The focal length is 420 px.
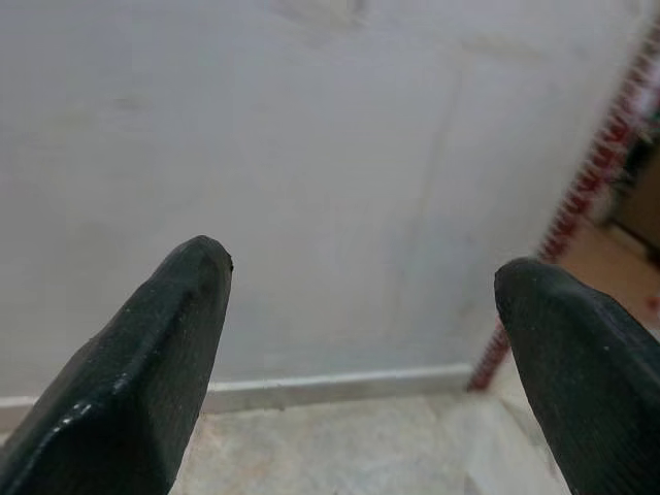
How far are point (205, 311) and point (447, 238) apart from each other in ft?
2.608

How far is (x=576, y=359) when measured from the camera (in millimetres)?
70

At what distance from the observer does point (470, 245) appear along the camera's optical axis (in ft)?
2.791

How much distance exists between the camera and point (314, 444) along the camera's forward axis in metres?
0.919

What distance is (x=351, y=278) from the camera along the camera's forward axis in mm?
832

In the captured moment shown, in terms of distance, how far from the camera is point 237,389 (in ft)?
3.023

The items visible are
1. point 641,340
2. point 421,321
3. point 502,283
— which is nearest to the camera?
point 641,340

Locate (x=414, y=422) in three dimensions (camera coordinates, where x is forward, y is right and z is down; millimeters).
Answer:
(1001, 211, 434)

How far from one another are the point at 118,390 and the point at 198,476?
92.8cm

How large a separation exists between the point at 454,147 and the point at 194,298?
736 millimetres

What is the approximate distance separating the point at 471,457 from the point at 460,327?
29.3 cm

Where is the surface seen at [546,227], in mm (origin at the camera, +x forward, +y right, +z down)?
(860, 455, -30)

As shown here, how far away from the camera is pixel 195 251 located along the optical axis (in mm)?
89

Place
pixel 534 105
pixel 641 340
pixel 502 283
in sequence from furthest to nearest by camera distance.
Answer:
pixel 534 105
pixel 502 283
pixel 641 340

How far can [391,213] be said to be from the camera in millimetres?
781

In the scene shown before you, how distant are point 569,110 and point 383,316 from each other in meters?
0.533

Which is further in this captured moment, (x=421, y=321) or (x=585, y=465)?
(x=421, y=321)

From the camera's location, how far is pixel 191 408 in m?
0.076

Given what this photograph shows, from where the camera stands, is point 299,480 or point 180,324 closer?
point 180,324

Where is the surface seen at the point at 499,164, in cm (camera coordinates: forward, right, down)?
(77.7, 32.3, -14.4)

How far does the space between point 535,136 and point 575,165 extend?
0.375ft

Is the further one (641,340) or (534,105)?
(534,105)

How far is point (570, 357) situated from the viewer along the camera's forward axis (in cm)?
7.2
